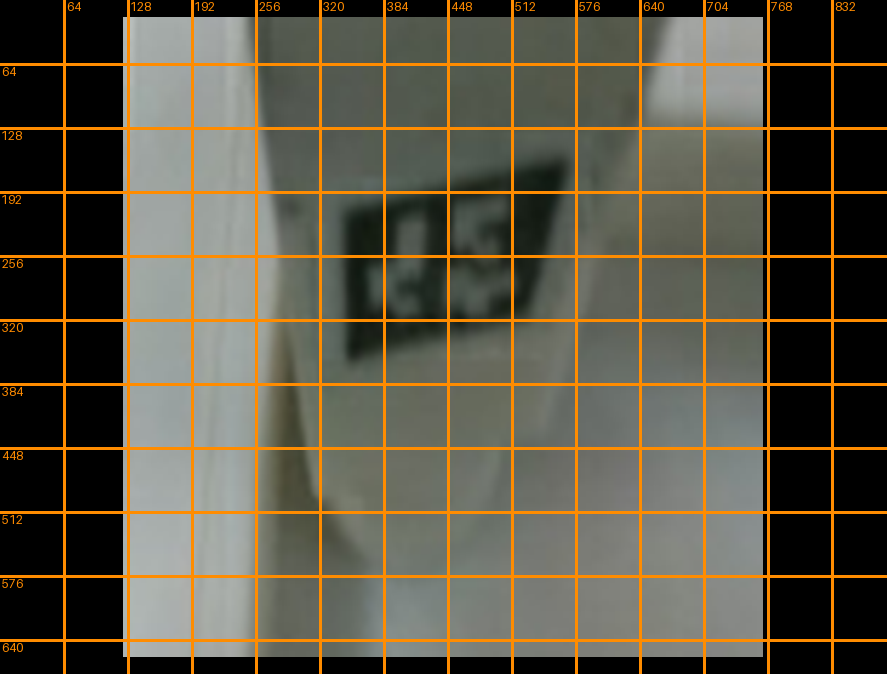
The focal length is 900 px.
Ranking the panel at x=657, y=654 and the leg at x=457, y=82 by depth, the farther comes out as the panel.
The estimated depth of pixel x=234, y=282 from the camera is 12.2 cm.
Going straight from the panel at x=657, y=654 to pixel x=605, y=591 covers 0.9 cm.
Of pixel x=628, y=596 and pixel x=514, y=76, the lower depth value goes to pixel x=514, y=76.
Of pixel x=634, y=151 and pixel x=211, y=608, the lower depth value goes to pixel x=211, y=608.
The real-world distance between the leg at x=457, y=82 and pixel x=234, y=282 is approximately 6.0 cm.
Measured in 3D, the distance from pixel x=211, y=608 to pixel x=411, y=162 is 5.4 cm.
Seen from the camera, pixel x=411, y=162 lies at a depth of 7.6 cm.
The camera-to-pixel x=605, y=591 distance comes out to 14.4 cm.
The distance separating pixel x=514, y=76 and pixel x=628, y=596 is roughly 8.3 cm.
